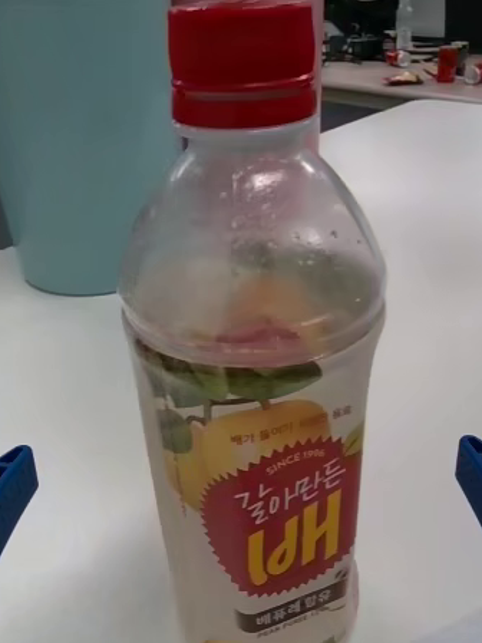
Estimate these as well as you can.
Operator: Relative to the point at (428, 340), how far back does the point at (49, 302) sit (centimetres)?
Robot: Around 7.4 cm.
Operator: Which one is less deep in the scene, the point at (205, 395) or the point at (111, 620)?
Robot: The point at (205, 395).
Operator: Report the depth difference of the point at (435, 6) with respect to the point at (32, 617). Use centimetres.
Robot: Around 544.4 cm.
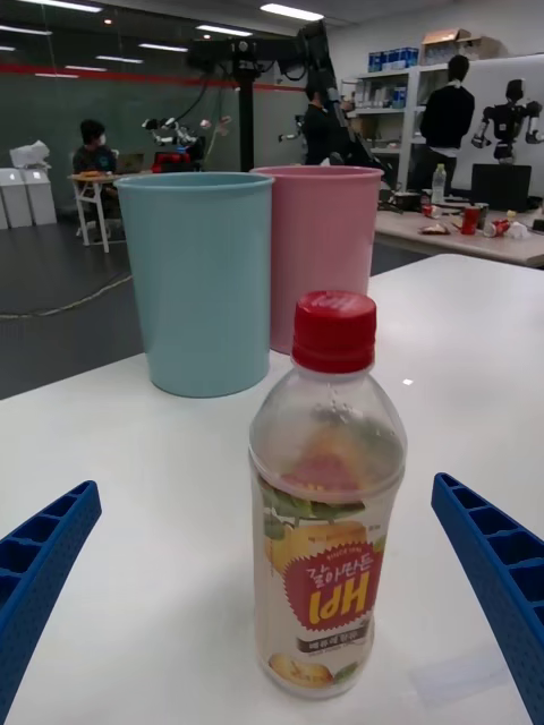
Operator: Relative to the point at (381, 398), how far back does the point at (110, 617) sit (centimetres)?
Robot: Around 9.4 cm.
Operator: Which one is less deep in the scene, the point at (232, 242) or the point at (494, 702)?
Robot: The point at (494, 702).
Operator: Report the depth difference of the point at (346, 56) with respect to the point at (163, 459). Use centimetres.
Robot: Around 722.8 cm.
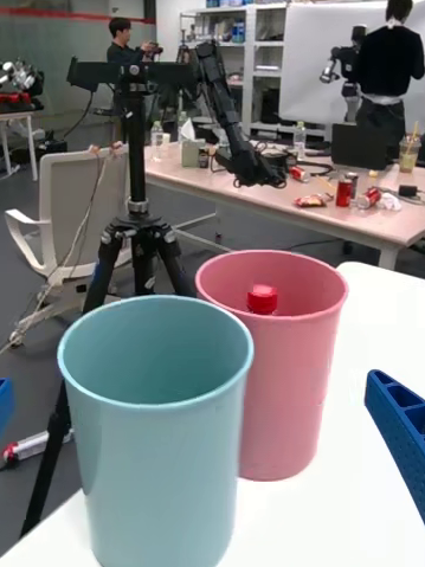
Operator: Which one is less deep in the scene, the point at (122, 485) or the point at (59, 173)?
Robot: The point at (122, 485).
Operator: Report the depth difference of the point at (21, 165) with respect to the point at (103, 539). Use centimetres.
Robot: Around 517.5 cm.
